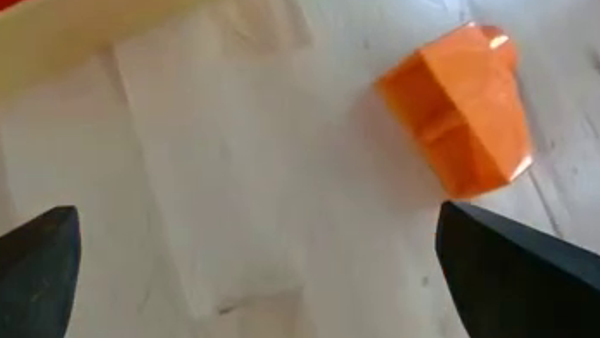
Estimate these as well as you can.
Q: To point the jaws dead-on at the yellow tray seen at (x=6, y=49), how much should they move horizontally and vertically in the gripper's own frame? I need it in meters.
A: left 0.070, then up 0.024
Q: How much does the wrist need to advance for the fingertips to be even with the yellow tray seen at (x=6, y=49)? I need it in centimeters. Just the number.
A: 5.9
